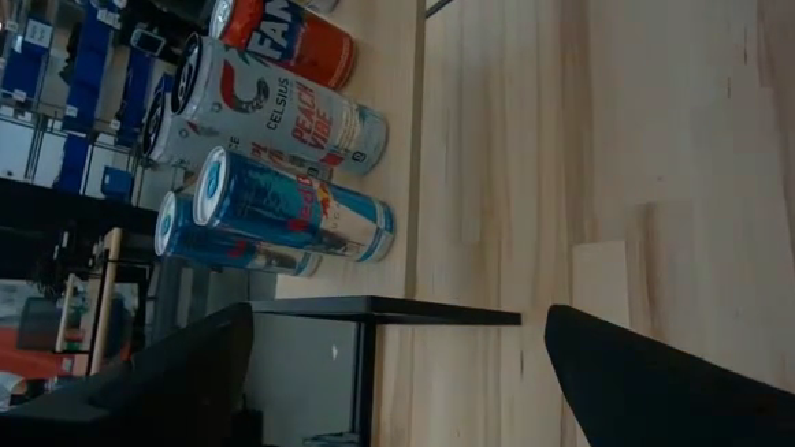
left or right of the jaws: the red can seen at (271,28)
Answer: Should be left.
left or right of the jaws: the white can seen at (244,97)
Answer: Should be left.
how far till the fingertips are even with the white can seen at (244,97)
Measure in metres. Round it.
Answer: 0.20 m more.
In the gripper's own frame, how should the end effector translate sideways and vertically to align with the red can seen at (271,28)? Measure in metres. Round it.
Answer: Move the gripper 0.09 m left and 0.10 m up.
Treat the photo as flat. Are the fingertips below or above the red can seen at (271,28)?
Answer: In the photo, the fingertips are below the red can seen at (271,28).
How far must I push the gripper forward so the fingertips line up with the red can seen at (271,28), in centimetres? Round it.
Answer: That'd be 31 cm.
